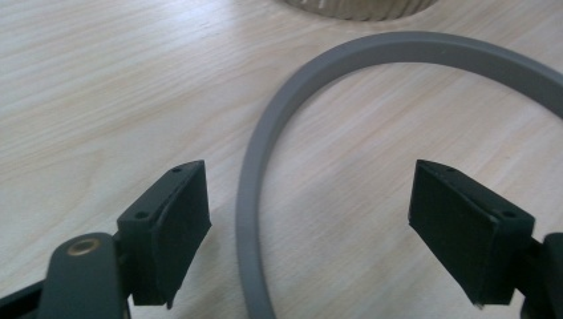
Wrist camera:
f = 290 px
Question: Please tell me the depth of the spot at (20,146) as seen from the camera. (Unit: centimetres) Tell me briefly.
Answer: The estimated depth of the spot at (20,146) from the camera is 12.4 centimetres.

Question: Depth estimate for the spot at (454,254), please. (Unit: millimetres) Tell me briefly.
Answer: Along the camera's viewing axis, the spot at (454,254) is 78 millimetres out.

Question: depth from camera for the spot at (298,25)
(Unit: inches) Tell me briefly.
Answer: Looking through the camera, the spot at (298,25) is about 6.9 inches away.

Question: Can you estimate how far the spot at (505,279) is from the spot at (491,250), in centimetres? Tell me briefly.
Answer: Going straight from the spot at (491,250) to the spot at (505,279) covers 0.9 centimetres.

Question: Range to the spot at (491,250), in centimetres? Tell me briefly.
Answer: Relative to the camera, the spot at (491,250) sits at a depth of 6.6 centimetres.

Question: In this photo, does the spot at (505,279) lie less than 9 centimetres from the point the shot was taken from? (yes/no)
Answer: yes

